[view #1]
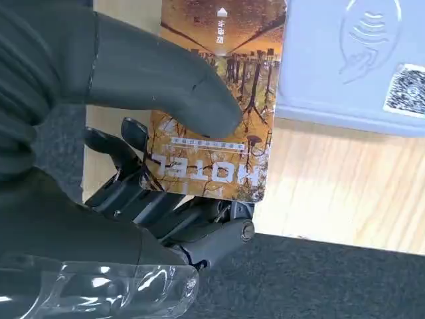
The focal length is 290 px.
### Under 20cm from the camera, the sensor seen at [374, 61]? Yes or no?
yes

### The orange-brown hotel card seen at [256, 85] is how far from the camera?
12.9cm

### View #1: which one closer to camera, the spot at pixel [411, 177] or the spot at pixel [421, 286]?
the spot at pixel [411, 177]

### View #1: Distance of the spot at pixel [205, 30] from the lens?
12.6cm

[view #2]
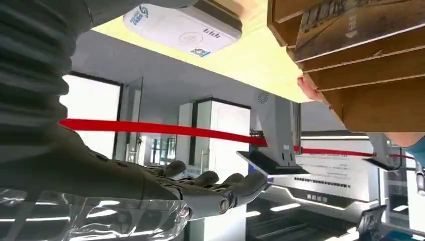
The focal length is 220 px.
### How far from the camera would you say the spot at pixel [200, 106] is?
398.1cm

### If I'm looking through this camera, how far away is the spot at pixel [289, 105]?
159.7cm

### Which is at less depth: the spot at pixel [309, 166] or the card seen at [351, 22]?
the card seen at [351, 22]

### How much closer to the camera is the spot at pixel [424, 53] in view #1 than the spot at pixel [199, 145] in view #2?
366.3cm

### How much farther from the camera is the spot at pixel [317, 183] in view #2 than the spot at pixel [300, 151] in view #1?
753.7cm

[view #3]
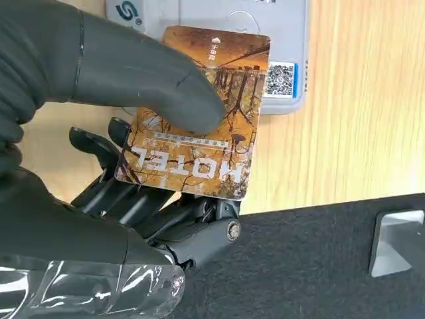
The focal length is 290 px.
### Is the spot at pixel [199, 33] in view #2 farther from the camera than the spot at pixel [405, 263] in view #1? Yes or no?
no

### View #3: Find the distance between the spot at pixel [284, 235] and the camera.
120.0cm

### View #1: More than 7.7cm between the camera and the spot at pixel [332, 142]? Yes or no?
yes

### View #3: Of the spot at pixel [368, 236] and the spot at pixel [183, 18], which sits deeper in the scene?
the spot at pixel [368, 236]

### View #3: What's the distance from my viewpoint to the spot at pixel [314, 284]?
131.9cm

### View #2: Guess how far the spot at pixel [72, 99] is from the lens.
276.4cm

